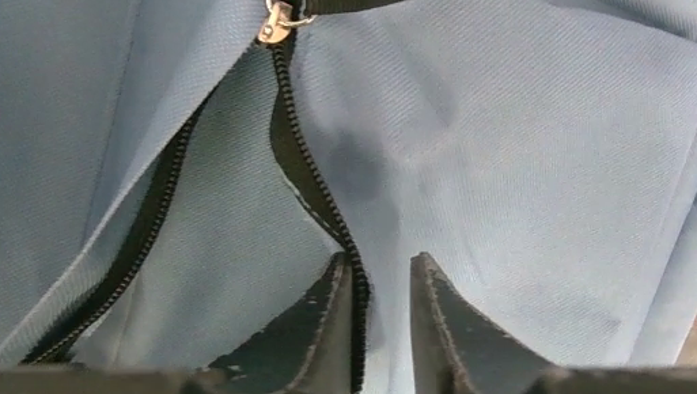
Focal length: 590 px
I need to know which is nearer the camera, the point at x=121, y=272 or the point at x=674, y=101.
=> the point at x=121, y=272
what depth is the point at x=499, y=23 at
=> 179 mm
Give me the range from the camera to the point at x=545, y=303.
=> 202 mm
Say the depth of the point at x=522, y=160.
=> 188 mm
